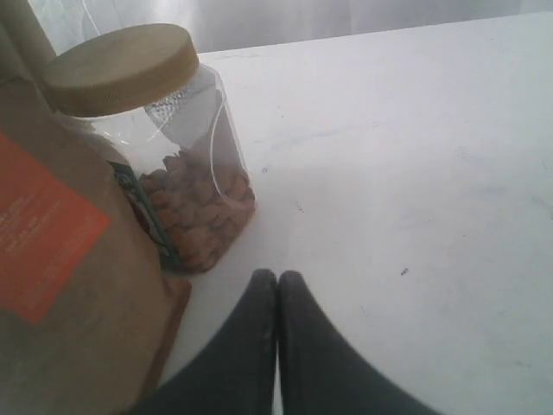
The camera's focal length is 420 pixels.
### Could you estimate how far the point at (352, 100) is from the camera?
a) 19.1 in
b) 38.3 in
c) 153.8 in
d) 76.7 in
a

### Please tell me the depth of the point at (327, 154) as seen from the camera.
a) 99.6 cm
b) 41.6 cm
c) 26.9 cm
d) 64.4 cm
b

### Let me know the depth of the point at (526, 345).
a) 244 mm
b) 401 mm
a

